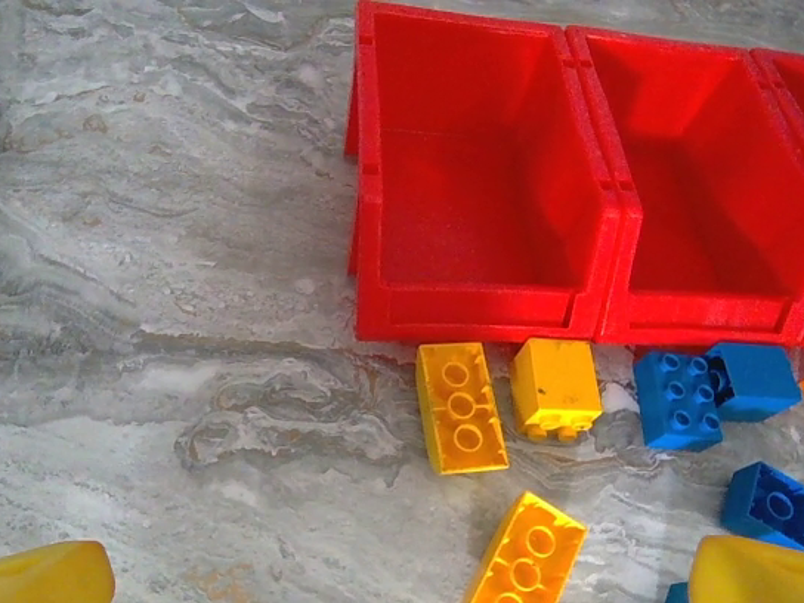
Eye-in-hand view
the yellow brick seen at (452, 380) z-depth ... 28.3 centimetres.
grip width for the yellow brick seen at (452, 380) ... 3.5 centimetres.
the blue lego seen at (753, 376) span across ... 4.2 centimetres.
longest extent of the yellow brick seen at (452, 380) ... 6.3 centimetres.
